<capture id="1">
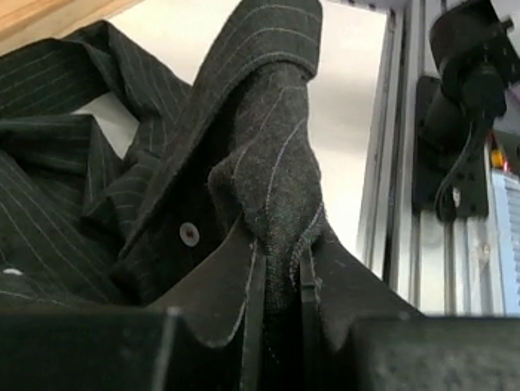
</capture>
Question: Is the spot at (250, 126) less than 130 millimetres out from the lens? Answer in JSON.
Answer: {"result": false}

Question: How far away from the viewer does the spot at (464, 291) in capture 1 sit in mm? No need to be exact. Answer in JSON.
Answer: {"result_mm": 470}

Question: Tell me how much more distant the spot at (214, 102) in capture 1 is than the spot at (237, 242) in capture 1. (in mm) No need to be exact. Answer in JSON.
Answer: {"result_mm": 98}

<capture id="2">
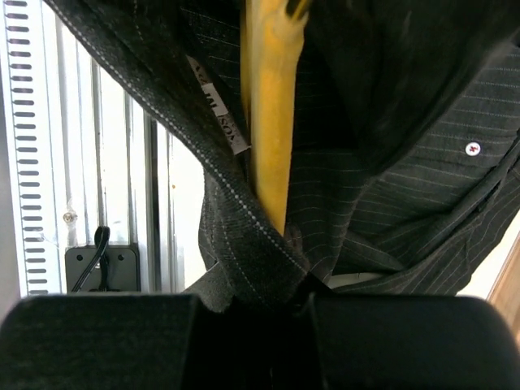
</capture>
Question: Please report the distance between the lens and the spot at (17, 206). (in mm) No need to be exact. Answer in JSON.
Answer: {"result_mm": 310}

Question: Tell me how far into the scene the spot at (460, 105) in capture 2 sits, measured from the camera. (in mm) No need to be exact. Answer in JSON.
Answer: {"result_mm": 271}

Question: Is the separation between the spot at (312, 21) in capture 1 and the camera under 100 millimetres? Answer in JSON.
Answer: {"result": false}

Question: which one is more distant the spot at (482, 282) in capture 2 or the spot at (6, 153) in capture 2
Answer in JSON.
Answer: {"result": "spot at (482, 282) in capture 2"}

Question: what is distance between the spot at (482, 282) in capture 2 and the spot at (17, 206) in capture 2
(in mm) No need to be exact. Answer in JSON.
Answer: {"result_mm": 514}

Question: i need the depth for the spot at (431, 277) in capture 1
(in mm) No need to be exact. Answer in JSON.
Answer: {"result_mm": 477}

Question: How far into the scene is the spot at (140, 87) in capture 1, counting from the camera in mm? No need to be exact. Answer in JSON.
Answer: {"result_mm": 511}

